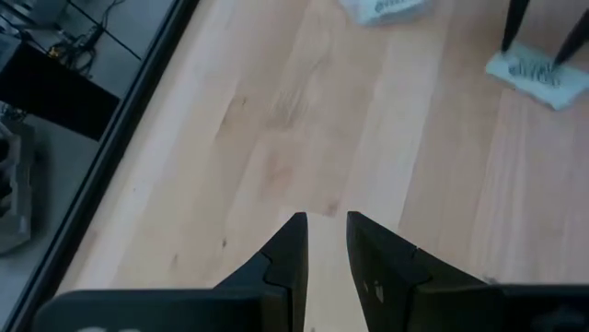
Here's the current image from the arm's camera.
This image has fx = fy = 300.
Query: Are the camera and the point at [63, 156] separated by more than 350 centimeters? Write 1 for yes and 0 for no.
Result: 0
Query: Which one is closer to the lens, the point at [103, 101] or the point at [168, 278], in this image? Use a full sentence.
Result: Between the point at [168, 278] and the point at [103, 101], the nearer to the camera turns out to be the point at [168, 278].
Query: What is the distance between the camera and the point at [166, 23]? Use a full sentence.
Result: Along the camera's viewing axis, the point at [166, 23] is 36.1 centimeters out.
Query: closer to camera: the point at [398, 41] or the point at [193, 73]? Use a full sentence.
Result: Of the point at [193, 73] and the point at [398, 41], the one nearer the lens is the point at [398, 41].
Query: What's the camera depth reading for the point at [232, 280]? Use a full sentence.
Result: Looking through the camera, the point at [232, 280] is about 6.1 centimeters away.
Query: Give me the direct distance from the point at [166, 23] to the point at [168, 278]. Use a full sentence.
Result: A straight line from the point at [166, 23] to the point at [168, 278] would be 29.4 centimeters long.
